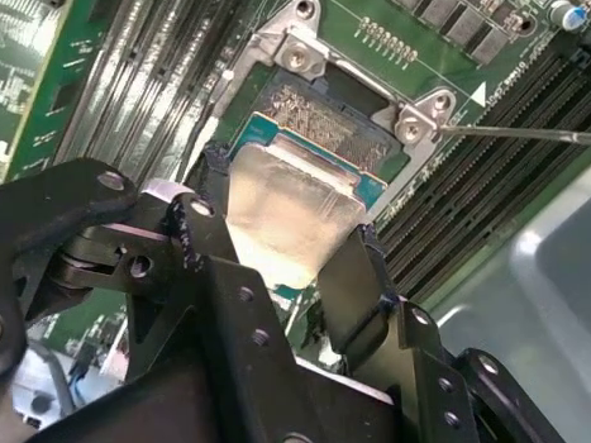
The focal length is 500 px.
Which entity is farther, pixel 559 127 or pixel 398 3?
pixel 559 127

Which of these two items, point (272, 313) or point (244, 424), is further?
point (272, 313)

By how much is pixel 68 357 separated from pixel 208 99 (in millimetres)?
149

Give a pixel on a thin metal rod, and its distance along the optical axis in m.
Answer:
(559,134), 0.133 m

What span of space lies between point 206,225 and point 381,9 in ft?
0.311

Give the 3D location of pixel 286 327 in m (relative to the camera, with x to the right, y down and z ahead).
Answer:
(-0.004, 0.048, 0.227)

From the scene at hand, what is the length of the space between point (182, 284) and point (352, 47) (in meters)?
0.104

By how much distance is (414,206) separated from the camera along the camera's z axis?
19.6cm

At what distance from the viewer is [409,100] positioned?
17.3 cm

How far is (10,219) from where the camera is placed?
77mm

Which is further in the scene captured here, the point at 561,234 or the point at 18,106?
the point at 561,234

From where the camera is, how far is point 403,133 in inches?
6.83

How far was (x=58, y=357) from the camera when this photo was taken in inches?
9.08

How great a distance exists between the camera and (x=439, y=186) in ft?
0.624

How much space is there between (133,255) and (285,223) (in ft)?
0.181

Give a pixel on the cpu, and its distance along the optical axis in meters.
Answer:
(287,224), 0.146 meters

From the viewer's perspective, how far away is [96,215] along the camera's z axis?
0.303 feet

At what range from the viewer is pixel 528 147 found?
0.184 metres

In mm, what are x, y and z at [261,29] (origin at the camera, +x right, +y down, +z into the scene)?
(-11, -59, 157)
